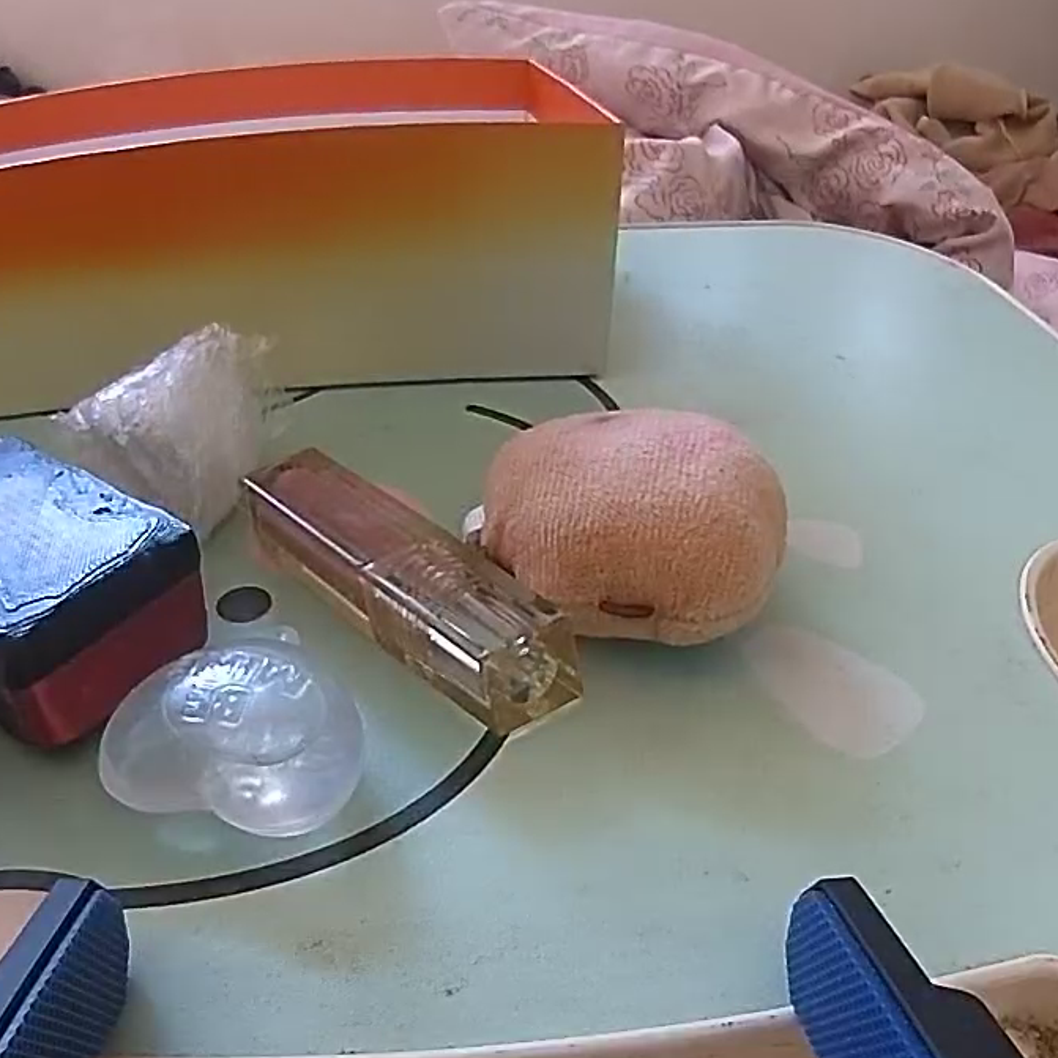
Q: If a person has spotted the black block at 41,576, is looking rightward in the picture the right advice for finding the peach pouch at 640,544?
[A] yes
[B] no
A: A
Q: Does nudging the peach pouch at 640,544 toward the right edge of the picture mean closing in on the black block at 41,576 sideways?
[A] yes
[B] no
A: B
